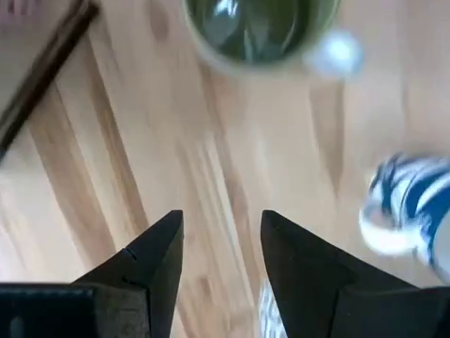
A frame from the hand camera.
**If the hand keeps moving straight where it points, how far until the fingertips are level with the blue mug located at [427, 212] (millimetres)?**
79 mm

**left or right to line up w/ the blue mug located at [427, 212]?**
Right

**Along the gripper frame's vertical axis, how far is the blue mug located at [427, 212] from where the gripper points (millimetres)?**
Down 37 mm

